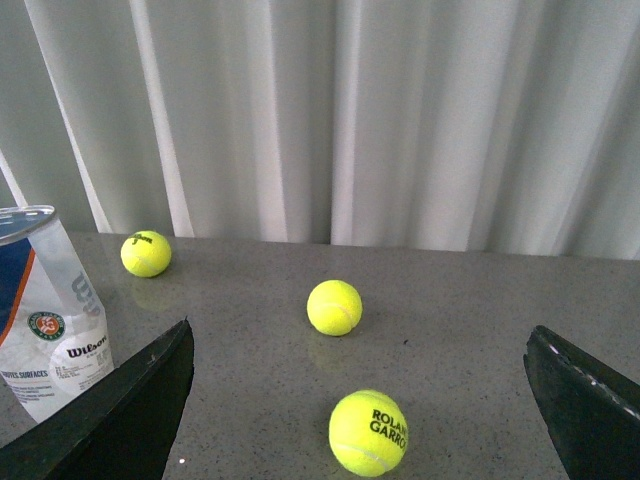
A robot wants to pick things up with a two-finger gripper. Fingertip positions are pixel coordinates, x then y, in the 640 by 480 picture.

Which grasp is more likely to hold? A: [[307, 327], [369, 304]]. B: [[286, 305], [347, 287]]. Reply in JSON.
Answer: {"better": "A", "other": "slips"}

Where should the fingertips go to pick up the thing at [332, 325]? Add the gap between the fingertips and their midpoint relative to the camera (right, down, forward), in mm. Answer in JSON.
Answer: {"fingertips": [[302, 322], [364, 299]], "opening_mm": 89, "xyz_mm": [18, 81, 493]}

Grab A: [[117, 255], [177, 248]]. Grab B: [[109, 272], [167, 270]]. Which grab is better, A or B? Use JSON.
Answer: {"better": "A", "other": "misses"}

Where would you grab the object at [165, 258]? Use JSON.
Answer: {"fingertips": [[118, 256], [174, 253]]}

